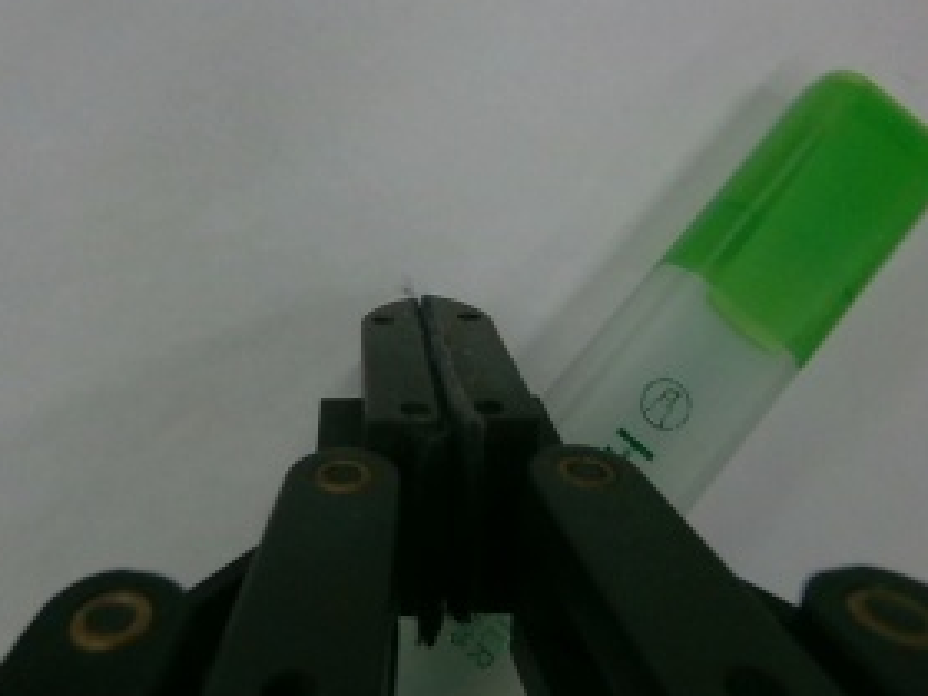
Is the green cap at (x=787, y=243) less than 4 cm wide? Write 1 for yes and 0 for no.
1
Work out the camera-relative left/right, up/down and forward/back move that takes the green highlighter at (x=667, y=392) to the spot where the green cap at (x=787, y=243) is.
Right: 1.4 cm, then up: 2.2 cm, then back: 0.8 cm
